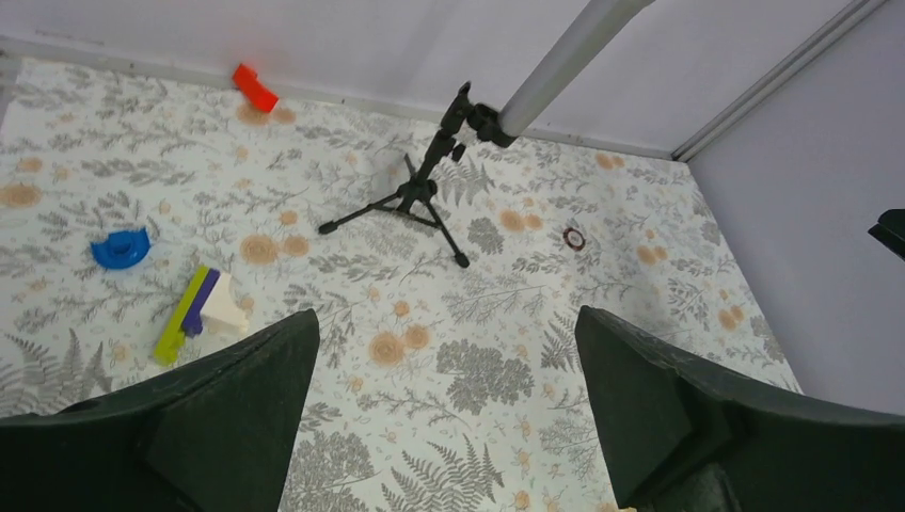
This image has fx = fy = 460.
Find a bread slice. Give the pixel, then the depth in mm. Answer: not in view
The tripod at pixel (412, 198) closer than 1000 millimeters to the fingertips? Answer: yes
